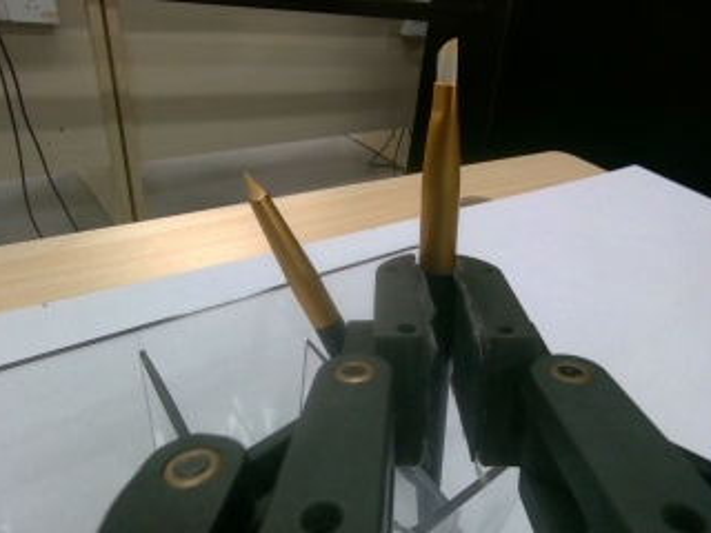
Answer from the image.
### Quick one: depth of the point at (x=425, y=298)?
Approx. 0.092m

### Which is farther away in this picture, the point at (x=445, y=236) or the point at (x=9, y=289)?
The point at (x=9, y=289)

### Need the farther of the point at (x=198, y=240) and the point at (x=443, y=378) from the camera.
The point at (x=198, y=240)

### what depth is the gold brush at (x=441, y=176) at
Approx. 0.097m

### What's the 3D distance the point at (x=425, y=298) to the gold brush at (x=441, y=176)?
Approx. 0.025m

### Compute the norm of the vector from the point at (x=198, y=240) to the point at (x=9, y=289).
Approx. 0.109m

